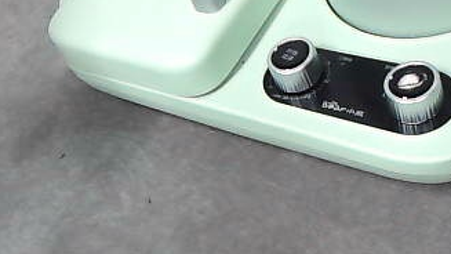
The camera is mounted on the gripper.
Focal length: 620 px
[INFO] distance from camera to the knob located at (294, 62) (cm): 41
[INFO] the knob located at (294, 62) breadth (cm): 3
